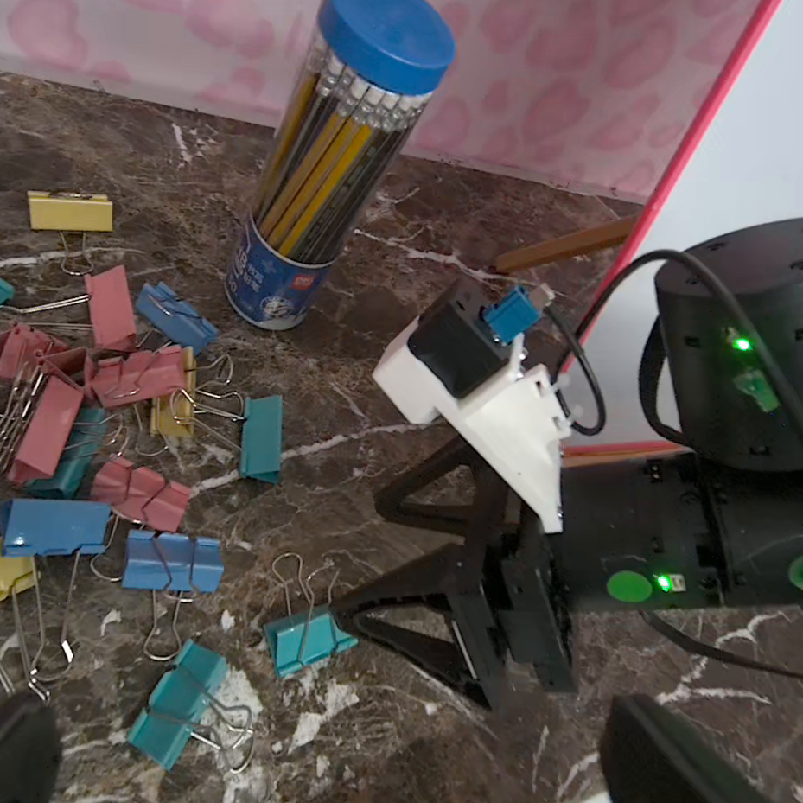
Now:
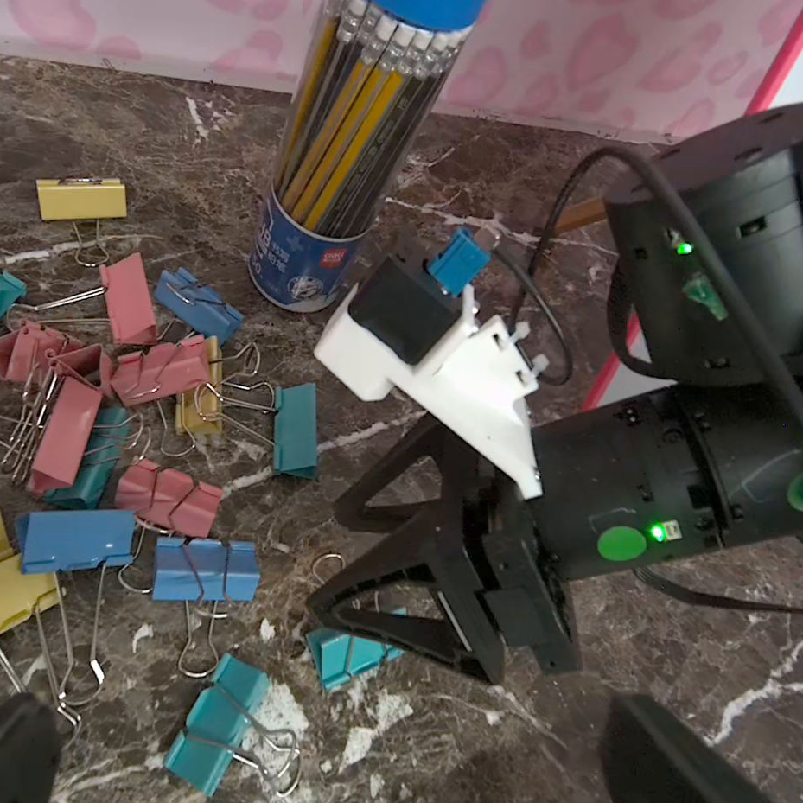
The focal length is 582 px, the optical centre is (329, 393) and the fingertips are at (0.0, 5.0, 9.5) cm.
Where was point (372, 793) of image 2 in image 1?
[318, 772]
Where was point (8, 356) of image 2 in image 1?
out of view
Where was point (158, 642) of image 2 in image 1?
[125, 627]
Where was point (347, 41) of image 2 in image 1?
[324, 96]
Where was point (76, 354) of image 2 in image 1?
[61, 356]
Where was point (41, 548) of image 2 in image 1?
[20, 533]
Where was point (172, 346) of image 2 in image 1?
[151, 353]
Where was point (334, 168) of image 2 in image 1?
[309, 202]
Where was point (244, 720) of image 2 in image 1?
[203, 701]
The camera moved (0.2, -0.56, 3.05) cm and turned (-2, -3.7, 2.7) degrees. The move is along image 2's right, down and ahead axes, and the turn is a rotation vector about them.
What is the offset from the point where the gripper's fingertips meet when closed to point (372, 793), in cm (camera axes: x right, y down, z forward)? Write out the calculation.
Same point in image 1: (318, 772)
Lens distortion: small
Without the rotation = (318, 772) rotated by (2, 3.7, -2.7) degrees = (372, 744)
Disparity in y = 744 - 793 = -49 px
Pixels from centre = 744 - 393 = 351 px
Depth = (focal length * move down - pixels from centre * move ahead) / disparity = (582 * (-0.56) - 351 * 3.05) / (-49) = (-325.92 - 1070.55) / (-49) = -1396.47 / (-49) = 28.5 cm
Right of the camera ≈ 2.2 cm
Down from the camera ≈ 18.3 cm
From the fingertips = (right, down, depth) - fingertips = (2.2, 18.3, 28.5) - (0.0, 5.0, 9.5) = (2.2, 13.3, 19.0) cm
Between the fingers? no
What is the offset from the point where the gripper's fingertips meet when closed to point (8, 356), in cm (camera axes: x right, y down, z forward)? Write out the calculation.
Same point in image 1: out of view, so can't triangulate
Estimated depth ≈ 28.0 cm
Right of the camera = (x - centre x) * depth / focal length = (8 - 329) * 28.0 / 582 = -15.4 cm
Down from the camera = (y - centre y) * depth / focal length = (356 - 393) * 28.0 / 582 = -1.8 cm
From the fingertips = (right, down, depth) - fingertips = (-15.4, -1.8, 28.0) - (0.0, 5.0, 9.5) = (-15.4, -6.8, 18.5) cm
Between the fingers? no
